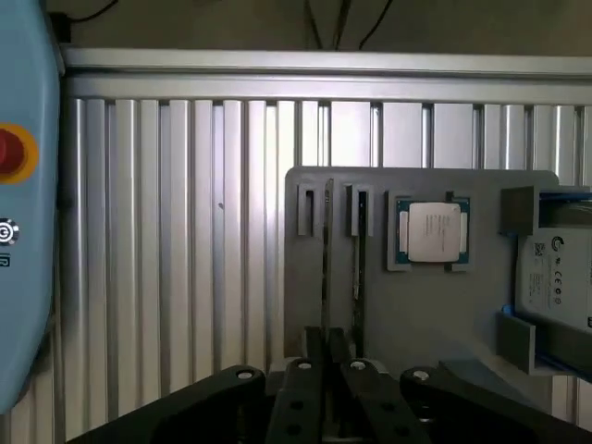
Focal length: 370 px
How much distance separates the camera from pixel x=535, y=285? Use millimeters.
approx. 245 millimeters
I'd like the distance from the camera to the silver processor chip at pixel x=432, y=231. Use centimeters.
approx. 25.6 centimeters
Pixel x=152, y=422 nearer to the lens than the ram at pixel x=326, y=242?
yep
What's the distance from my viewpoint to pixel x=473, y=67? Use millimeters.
approx. 277 millimeters
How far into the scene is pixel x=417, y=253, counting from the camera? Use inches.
approx. 10.1 inches
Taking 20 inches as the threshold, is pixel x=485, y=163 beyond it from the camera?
nope
